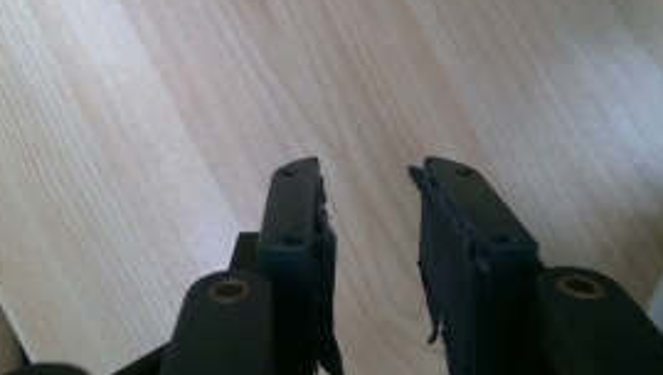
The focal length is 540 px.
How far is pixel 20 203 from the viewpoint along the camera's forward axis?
0.555 feet

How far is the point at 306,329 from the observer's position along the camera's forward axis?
8.0 centimetres

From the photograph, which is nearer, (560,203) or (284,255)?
(284,255)

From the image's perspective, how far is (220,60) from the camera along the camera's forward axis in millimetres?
162

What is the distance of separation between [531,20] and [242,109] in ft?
0.294

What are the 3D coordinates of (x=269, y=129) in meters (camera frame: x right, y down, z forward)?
(-0.019, -0.018, 0.163)

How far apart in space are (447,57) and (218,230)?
0.285ft

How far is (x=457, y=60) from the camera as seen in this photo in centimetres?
15.8

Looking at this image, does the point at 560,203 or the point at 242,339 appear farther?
the point at 560,203

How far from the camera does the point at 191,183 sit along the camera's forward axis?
0.165 meters

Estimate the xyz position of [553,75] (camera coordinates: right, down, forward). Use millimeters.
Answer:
(65, -33, 156)

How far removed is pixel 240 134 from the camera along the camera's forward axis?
16.3cm

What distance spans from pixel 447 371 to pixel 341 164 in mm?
70

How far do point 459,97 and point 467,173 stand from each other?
0.062 meters

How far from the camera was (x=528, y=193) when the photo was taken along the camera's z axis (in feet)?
0.522

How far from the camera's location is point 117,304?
0.169m

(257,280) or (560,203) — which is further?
(560,203)

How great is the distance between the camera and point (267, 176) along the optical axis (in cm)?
16.4

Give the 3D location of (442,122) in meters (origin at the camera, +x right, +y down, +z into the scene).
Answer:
(0.033, -0.020, 0.159)

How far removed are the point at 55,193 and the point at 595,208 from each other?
165 millimetres

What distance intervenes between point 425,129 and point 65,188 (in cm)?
11.4
